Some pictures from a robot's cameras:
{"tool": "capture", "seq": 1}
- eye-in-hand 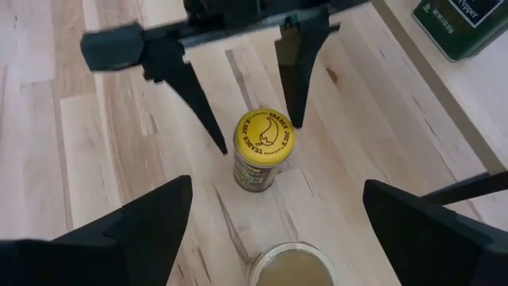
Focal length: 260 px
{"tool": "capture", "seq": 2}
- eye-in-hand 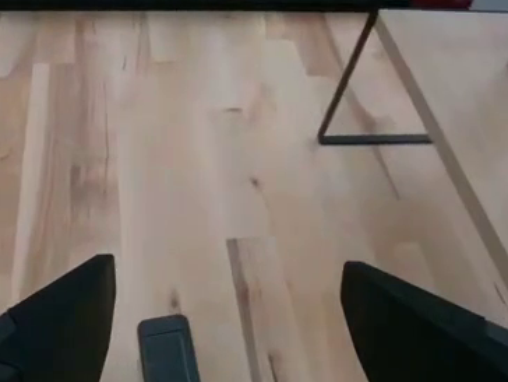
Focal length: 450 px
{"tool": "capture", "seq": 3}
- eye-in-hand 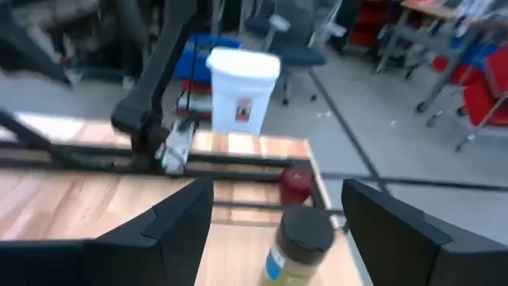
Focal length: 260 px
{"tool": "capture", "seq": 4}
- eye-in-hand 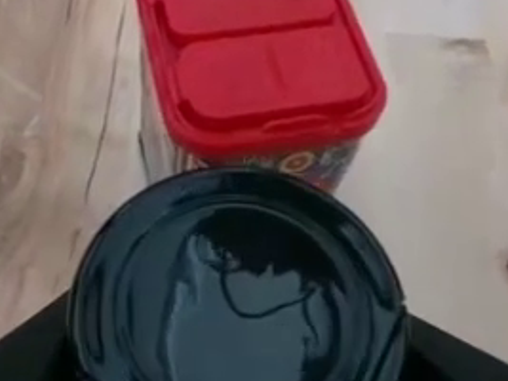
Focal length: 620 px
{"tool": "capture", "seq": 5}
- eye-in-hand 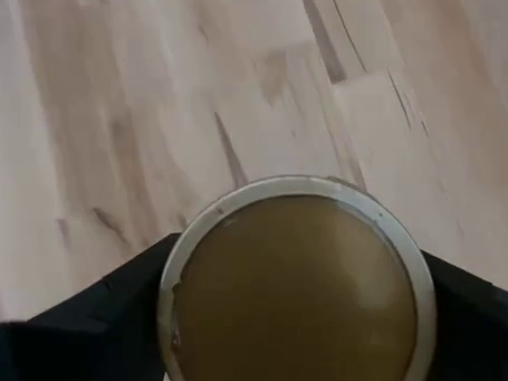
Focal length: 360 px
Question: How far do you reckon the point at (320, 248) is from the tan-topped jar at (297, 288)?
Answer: roughly 9 millimetres

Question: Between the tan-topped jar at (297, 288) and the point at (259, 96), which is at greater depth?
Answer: The point at (259, 96).

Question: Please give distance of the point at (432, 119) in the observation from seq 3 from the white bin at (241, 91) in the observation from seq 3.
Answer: Somewhere around 2243 millimetres.

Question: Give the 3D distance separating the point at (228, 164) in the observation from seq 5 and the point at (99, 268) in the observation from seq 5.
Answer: Approximately 96 millimetres.

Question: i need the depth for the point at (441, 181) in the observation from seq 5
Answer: Somewhere near 203 millimetres.

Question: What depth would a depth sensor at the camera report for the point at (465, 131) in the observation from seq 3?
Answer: Roughly 2569 millimetres.

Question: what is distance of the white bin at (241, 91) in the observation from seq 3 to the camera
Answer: 1565 millimetres or so.

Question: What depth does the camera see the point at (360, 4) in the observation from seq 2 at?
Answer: The point at (360, 4) in the observation from seq 2 sits about 635 millimetres away.

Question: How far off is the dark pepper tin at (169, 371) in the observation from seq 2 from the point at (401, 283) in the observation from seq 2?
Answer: 189 millimetres

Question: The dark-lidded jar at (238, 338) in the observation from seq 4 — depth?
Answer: The dark-lidded jar at (238, 338) in the observation from seq 4 sits about 82 millimetres away.

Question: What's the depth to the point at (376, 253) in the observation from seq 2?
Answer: Its depth is about 425 millimetres.

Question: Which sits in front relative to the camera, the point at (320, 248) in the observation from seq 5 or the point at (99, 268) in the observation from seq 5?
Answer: Looks like the point at (320, 248) in the observation from seq 5.

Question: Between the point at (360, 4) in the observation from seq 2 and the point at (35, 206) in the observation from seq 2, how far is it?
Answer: They're about 497 millimetres apart.

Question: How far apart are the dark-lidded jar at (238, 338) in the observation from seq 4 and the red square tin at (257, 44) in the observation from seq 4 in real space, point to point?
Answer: That's roughly 73 millimetres.

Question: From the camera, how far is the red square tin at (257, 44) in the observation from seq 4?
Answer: Its depth is about 135 millimetres.

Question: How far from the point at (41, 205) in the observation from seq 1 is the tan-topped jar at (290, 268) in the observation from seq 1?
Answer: Close to 276 millimetres.

